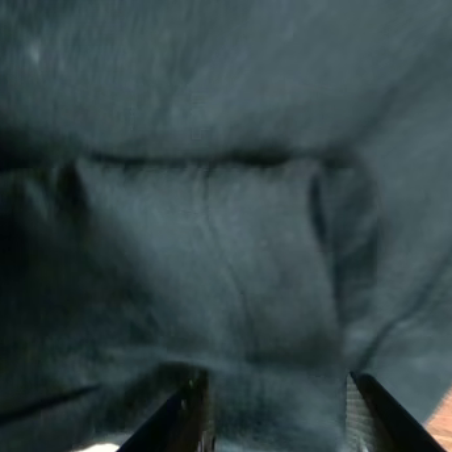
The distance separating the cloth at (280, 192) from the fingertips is 4 centimeters.
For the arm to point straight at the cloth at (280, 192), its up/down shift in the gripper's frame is 4 centimeters up.
